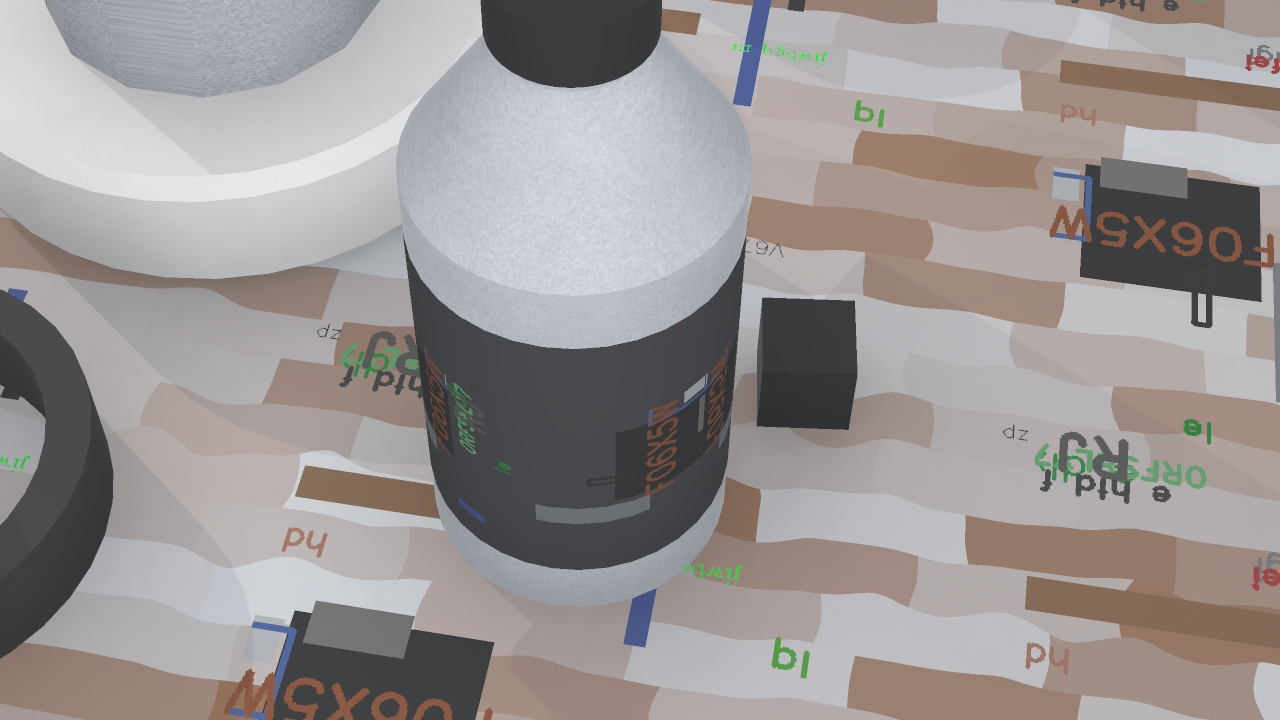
What does the cube measure across in cm? Round it. -> 2 centimeters.
What's the distance from my viewpoint to the bottle in cm? Round it. -> 34 centimeters.
If you stretched a string from the cube at <806, 363> straight to the bottle at <576, 296>, how long would it be in cm? Round it. -> 11 centimeters.
